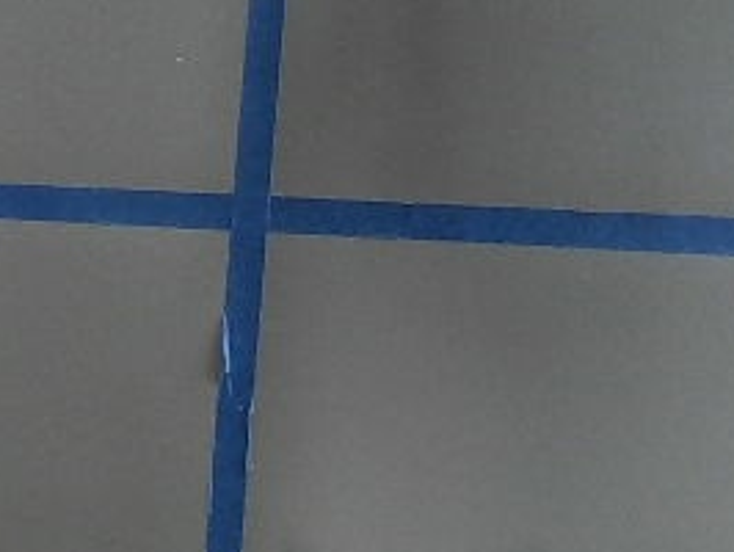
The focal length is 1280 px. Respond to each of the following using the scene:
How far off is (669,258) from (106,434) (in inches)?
6.18

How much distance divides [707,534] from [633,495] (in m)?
0.02

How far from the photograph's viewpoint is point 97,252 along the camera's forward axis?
34.9 cm

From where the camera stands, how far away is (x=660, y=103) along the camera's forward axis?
348 millimetres

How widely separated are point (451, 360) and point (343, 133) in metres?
0.07

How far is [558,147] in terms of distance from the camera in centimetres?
34.8

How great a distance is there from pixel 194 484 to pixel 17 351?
6.2 centimetres

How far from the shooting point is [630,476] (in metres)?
0.34

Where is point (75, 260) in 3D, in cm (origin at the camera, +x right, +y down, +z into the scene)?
(-8.1, -0.4, 35.0)

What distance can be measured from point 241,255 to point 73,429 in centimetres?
6.7

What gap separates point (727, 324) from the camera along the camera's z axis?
340 mm

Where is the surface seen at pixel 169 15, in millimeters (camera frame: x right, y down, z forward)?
(-55, -72, 357)

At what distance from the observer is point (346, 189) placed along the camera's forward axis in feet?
1.15

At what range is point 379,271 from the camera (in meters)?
0.35

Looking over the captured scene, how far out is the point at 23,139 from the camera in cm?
35.5

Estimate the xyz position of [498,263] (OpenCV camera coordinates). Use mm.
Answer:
(34, -3, 345)

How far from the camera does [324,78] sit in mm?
353

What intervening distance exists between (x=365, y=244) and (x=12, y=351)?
0.10 meters
